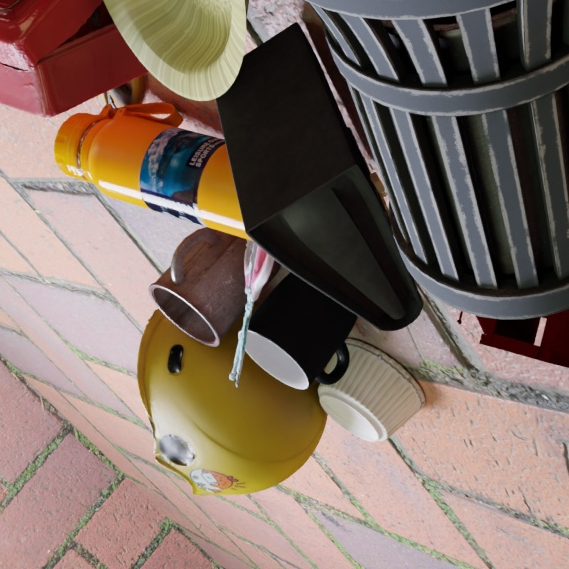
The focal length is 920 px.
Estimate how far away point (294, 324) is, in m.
0.856
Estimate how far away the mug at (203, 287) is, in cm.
91.6
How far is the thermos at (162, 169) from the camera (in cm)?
79.7
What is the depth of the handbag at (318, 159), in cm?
62.0
